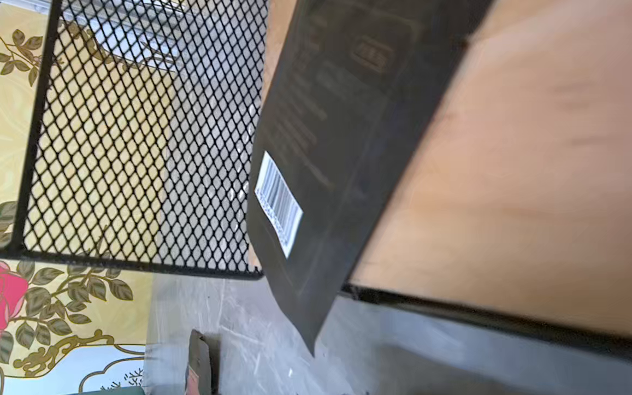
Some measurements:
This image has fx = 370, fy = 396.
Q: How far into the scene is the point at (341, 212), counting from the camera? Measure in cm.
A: 9.2
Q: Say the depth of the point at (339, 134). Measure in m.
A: 0.097
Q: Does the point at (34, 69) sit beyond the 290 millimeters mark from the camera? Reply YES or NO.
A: YES
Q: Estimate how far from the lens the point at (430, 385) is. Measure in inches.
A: 3.2
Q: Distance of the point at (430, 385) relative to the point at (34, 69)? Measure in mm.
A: 657
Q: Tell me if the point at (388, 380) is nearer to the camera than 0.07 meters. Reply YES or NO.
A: NO
